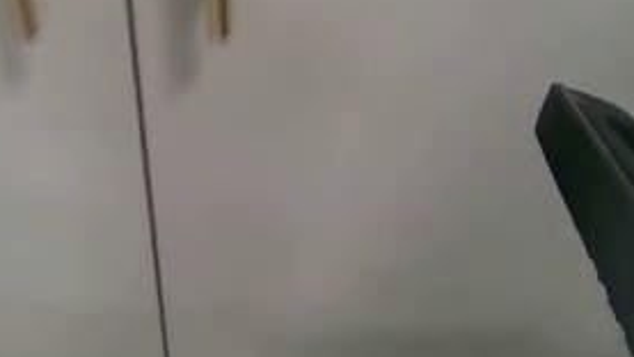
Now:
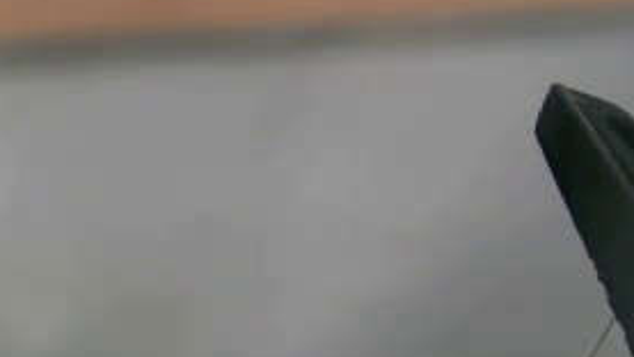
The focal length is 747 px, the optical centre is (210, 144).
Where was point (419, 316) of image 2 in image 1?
out of view
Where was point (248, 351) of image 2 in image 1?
[579, 50]
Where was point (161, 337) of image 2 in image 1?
[488, 13]
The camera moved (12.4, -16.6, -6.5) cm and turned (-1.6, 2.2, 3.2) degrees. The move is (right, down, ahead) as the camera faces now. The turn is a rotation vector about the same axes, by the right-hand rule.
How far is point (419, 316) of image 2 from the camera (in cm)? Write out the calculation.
Same point in image 1: out of view, so can't triangulate
Depth ≈ 37.2 cm
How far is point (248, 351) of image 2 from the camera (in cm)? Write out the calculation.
Same point in image 1: (579, 50)
Lens distortion: small
Corrected for the turn = (579, 50) rotated by (1.6, -2.2, -3.2) degrees = (539, 11)
Parallax in y = 11 - 351 = -340 px
Pixels from centre = 11 - 144 = -133 px
Depth = (focal length × move down - pixels from centre × move ahead) / parallax = (747 × (-16.6) - (-133) × (-6.5)) / (-340) = (-12400.2 - 864.5) / (-340) = -13264.7 / (-340) = 39.0 cm
